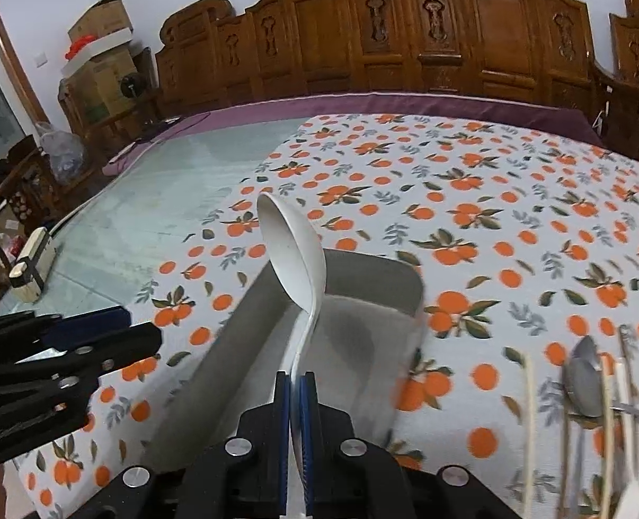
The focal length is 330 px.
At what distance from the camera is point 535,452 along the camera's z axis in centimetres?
15.0

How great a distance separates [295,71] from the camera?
1.237 metres

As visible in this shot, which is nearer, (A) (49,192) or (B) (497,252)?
(B) (497,252)

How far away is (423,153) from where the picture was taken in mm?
448

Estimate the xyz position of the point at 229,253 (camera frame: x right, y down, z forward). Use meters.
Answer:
(-0.103, -0.008, 0.364)

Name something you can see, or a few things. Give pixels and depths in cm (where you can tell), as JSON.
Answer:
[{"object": "metal spoon", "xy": [584, 385]}, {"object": "white fork", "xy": [623, 507]}, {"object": "tray", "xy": [370, 274], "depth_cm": 24.0}, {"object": "large white ladle", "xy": [291, 252]}, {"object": "small beige box", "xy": [32, 262], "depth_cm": 42.5}]

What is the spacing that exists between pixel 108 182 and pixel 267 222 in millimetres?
1572

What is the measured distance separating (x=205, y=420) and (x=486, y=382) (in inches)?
7.92

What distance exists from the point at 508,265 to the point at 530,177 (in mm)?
189

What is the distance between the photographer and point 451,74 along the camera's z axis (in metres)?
0.971

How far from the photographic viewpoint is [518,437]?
0.162m

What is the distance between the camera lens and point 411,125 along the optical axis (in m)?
0.537

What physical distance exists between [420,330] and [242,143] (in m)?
0.553

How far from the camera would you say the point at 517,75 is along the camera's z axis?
33.43 inches

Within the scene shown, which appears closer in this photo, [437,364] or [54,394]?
[54,394]

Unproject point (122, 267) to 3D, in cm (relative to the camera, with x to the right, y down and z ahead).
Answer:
(-28.6, 0.4, 41.5)

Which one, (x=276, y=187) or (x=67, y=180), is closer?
(x=276, y=187)

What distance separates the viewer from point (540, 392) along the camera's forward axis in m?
0.179
